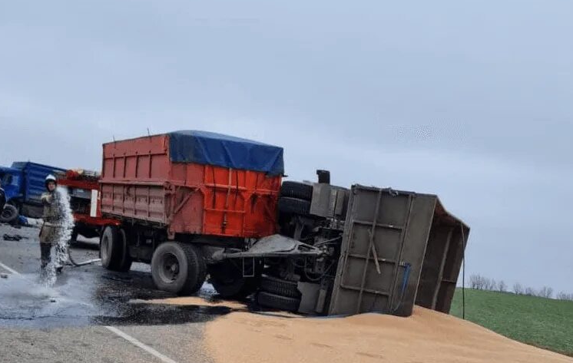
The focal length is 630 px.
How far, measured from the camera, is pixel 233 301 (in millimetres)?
11491

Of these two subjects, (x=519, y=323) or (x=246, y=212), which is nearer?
(x=246, y=212)

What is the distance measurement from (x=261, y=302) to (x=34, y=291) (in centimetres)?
375

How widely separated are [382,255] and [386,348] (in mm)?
2309

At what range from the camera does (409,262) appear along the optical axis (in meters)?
9.87

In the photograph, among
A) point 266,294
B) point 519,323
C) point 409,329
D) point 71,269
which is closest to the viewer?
point 409,329

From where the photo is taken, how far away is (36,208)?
3015cm

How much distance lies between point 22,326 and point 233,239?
5066 mm

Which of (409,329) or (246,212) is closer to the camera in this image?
(409,329)

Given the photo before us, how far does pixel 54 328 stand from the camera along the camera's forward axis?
7.02 metres

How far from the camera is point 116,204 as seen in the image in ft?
44.8

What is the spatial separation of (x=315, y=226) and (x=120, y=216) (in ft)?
15.3

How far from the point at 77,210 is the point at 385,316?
11985 mm

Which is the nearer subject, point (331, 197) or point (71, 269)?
point (331, 197)

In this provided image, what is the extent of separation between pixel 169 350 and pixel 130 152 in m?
6.98

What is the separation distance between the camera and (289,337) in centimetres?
801

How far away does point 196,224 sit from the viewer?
36.4 feet

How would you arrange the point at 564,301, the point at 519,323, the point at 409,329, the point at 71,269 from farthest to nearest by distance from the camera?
1. the point at 564,301
2. the point at 519,323
3. the point at 71,269
4. the point at 409,329

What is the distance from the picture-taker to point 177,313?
29.7ft

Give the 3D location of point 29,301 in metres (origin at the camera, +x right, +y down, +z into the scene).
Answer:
(-3.58, 1.67, 8.65)

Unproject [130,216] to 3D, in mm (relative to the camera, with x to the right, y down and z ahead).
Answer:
(-3187, 709, 12766)

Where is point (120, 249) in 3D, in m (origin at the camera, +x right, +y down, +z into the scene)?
(-3.75, 1.54, 14.03)

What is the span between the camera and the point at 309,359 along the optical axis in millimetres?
6839
